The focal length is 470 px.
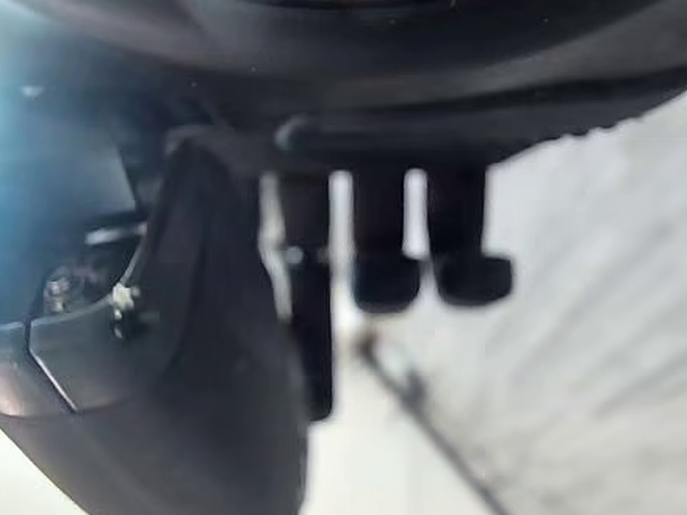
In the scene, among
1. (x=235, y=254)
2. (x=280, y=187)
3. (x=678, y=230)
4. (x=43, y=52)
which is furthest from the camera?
(x=678, y=230)

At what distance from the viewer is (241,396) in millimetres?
66

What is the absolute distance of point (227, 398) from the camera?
6.3 centimetres

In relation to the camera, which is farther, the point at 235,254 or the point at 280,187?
the point at 280,187

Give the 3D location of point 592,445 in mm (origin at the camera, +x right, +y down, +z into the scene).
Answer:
(526, 401, 1068)

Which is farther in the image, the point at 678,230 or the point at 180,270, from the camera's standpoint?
the point at 678,230

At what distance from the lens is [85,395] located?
0.164 ft

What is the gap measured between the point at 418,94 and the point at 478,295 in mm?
82

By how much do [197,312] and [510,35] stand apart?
0.05 meters

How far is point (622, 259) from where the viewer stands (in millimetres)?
804

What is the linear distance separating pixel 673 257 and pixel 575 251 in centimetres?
13.6

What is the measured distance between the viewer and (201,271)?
58mm

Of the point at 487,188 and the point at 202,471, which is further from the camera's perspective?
the point at 487,188

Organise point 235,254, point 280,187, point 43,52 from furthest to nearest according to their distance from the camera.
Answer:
point 280,187, point 235,254, point 43,52

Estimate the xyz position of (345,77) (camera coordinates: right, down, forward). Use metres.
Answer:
(0.000, -0.020, 0.053)

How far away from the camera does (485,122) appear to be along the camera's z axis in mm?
63

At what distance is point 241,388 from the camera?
0.216 feet

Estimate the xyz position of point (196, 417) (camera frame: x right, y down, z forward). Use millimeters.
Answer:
(-19, 20, 59)

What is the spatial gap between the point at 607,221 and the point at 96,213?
2.799 ft

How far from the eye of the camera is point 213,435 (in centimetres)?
6.2

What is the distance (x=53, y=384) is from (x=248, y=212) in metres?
0.04

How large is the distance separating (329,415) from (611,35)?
89mm

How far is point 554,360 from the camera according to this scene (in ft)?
3.30
